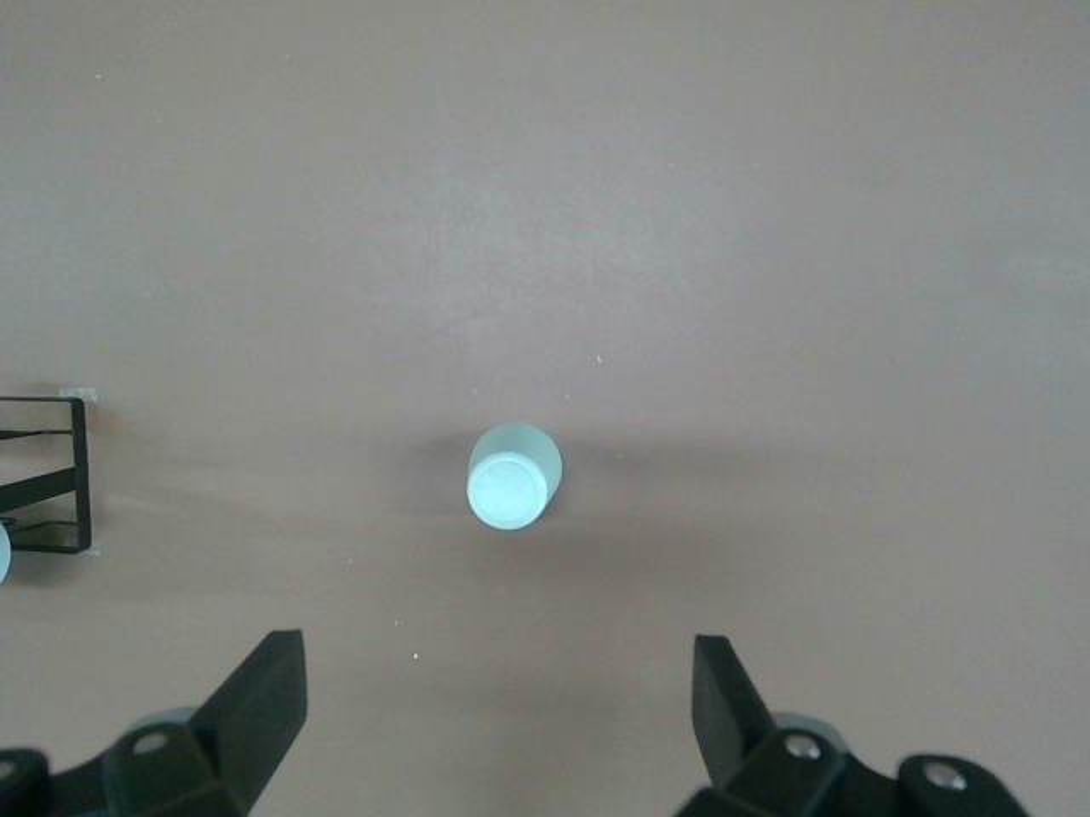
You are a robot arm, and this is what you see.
For the light blue cup at column 516, row 467, the width is 6.6 cm.
